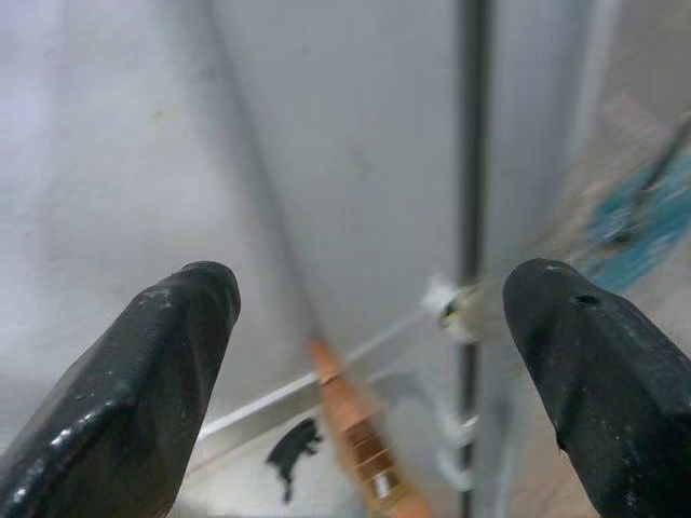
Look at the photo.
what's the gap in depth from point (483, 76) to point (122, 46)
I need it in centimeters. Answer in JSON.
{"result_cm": 31.3}
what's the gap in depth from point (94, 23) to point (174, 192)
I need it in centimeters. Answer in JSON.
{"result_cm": 12.4}
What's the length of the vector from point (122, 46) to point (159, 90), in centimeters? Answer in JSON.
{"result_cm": 5.4}
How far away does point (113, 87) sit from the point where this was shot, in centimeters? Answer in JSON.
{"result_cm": 48.0}
